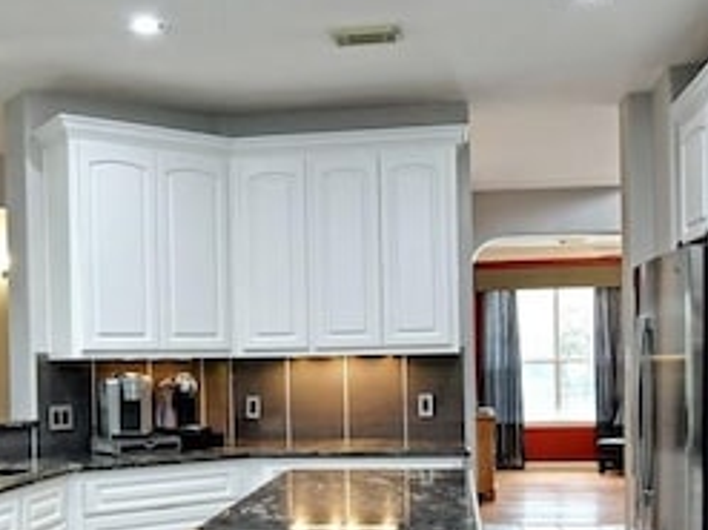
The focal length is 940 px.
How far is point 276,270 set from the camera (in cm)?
485

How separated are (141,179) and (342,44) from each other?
120 centimetres

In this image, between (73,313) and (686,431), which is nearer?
(686,431)

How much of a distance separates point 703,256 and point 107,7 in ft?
7.81

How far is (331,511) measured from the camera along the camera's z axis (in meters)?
2.51

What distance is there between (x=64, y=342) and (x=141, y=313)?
0.39 meters

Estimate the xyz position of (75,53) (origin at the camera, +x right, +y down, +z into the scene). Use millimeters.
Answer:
(-1200, -896, 4077)

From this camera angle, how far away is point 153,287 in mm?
4544

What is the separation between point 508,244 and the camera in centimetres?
969

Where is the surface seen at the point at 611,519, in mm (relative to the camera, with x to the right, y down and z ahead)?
(2079, 2083, 7561)

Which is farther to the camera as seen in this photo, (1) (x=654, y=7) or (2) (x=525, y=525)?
(2) (x=525, y=525)

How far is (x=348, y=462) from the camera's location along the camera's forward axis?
4484 millimetres

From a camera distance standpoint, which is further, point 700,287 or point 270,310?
point 270,310

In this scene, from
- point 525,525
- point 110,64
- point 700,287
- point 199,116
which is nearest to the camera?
point 700,287

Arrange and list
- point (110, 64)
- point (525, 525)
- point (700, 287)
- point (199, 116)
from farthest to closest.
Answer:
point (525, 525) → point (199, 116) → point (110, 64) → point (700, 287)

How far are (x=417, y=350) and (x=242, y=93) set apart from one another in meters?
1.56

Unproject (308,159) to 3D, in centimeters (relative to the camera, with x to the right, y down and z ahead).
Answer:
(-25, -53, 490)

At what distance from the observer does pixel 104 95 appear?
471cm

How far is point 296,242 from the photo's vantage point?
4.85m

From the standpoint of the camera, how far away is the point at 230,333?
483 cm

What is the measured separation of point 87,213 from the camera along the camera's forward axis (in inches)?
172

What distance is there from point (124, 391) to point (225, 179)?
122 centimetres

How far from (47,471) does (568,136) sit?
3.88m
